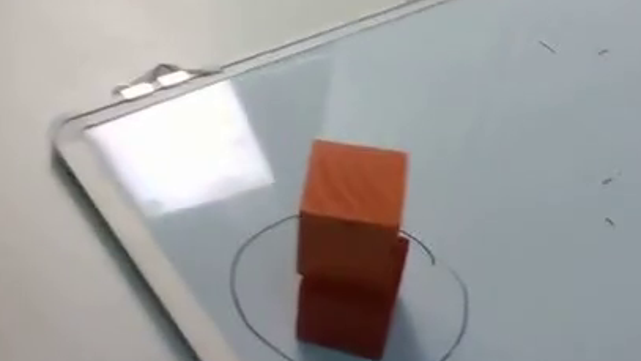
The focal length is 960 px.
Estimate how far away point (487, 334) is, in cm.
54.2
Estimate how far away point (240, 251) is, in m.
0.560
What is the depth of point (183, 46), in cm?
68.0
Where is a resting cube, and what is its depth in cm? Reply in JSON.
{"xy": [355, 183], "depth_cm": 46.5}
